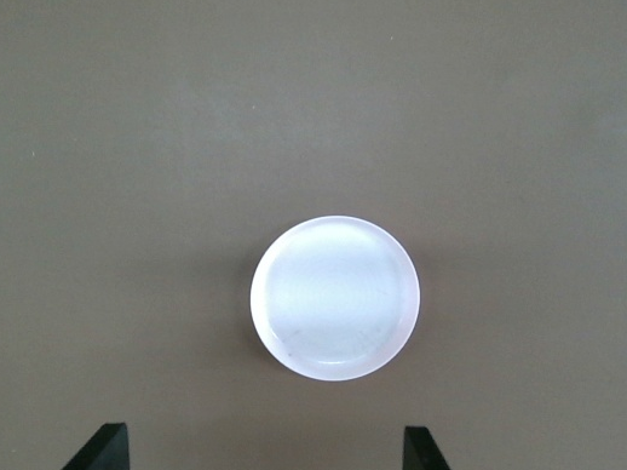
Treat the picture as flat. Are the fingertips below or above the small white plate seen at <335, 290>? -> Below.
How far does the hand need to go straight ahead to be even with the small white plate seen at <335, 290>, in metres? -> 0.365 metres.
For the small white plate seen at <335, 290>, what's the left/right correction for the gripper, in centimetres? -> 5.2 centimetres right.
